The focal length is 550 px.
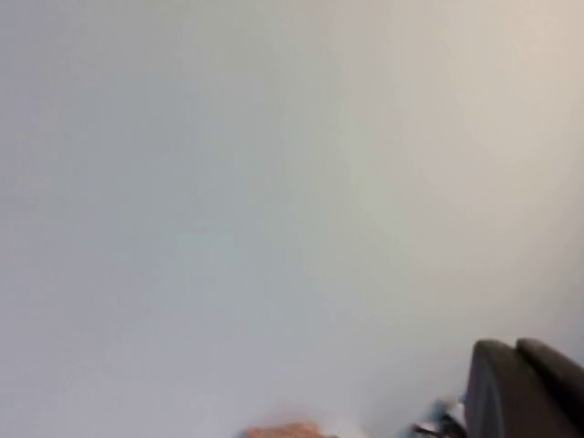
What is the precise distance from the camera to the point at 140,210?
1.384 feet

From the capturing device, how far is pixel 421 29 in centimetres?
49.0

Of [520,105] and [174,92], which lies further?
[520,105]

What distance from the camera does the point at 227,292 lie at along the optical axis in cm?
47.6

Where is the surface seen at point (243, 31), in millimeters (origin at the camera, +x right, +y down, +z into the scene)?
(-31, -145, 414)

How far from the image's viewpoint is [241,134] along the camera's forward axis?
439 mm

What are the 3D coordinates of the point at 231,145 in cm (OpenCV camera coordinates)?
(-4.2, -6.3, 43.8)

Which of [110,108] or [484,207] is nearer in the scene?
[110,108]

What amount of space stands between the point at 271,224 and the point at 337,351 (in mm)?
162

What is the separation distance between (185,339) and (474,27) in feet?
1.276

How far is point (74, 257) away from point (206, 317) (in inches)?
4.79

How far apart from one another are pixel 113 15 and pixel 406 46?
9.88 inches

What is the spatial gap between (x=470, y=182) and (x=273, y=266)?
236mm

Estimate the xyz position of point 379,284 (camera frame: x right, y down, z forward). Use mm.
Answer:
(95, 60, 555)

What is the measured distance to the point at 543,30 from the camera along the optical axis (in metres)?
0.565

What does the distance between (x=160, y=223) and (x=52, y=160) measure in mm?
90

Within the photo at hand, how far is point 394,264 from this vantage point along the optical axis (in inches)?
21.94

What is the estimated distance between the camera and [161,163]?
41.8cm

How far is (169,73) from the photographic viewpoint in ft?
1.311

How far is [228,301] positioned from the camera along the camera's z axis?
0.479m

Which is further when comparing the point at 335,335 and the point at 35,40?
the point at 335,335
